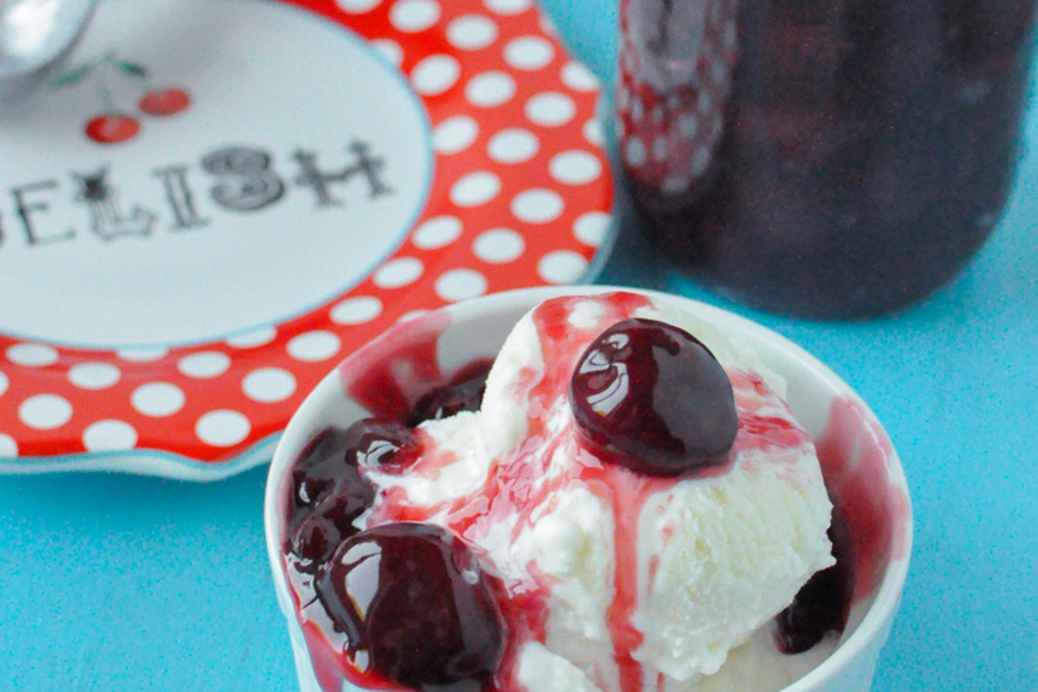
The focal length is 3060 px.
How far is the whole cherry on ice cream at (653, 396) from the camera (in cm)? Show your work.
Endpoints: (570, 396), (734, 396)
Physical span ≈ 2.6 cm
Span in pixels = 734 − 570 = 164 px
Distance = focal length × physical span ÷ span in pixels = 3060 × 2.6 ÷ 164 = 48.5 cm
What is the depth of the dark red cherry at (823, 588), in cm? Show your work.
Endpoints: (845, 521), (779, 650)
Physical span ≈ 2.4 cm
Span in pixels = √((845 − 779)² + (650 − 521)²) = 145 px
Distance = focal length × physical span ÷ span in pixels = 3060 × 2.4 ÷ 145 = 50.6 cm
